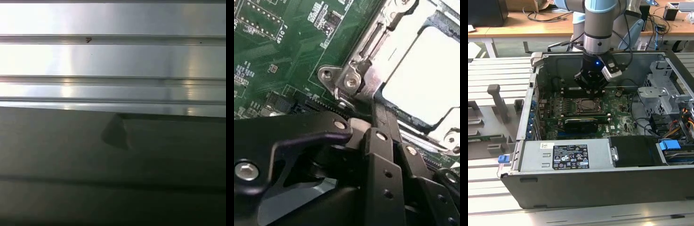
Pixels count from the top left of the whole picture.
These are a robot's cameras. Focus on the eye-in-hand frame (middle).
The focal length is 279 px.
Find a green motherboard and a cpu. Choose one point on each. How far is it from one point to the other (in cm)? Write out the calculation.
Green motherboard: pixel (289, 28), depth ≈ 13.6 cm
Cpu: pixel (434, 78), depth ≈ 14.5 cm
Gap across the image ≈ 7.7 cm
Depth gap = 14.5 − 13.6 = 0.9 cm
Total distance = √(gap across the image² + depth gap²) = √(7.7² + 0.9²) = 7.8 cm
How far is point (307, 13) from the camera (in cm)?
13.3
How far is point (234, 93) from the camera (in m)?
0.15
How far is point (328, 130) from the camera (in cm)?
10.7
